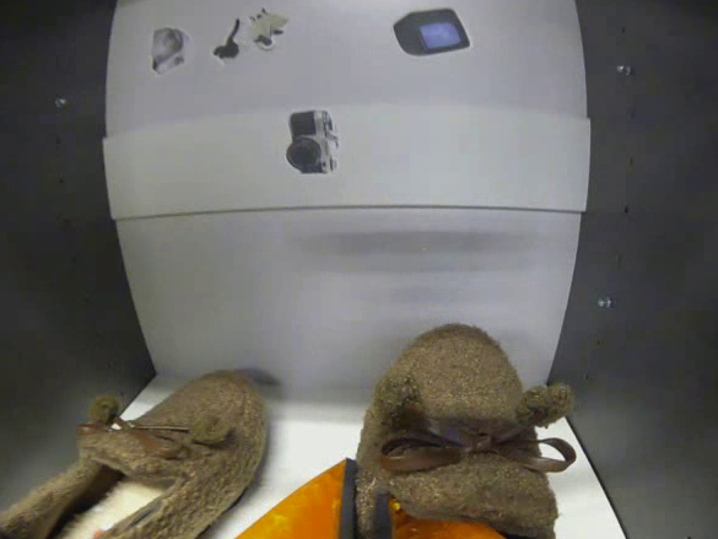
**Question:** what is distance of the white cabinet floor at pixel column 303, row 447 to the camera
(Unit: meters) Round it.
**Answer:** 0.25 meters

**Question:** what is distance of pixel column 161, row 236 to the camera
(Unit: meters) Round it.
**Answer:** 0.27 meters

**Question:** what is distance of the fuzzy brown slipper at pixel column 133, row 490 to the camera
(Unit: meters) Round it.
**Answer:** 0.14 meters

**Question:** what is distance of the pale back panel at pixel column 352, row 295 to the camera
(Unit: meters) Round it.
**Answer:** 0.28 meters

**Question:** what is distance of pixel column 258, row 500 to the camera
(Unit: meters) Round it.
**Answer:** 0.20 meters

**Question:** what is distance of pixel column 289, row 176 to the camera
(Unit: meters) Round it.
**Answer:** 0.25 meters

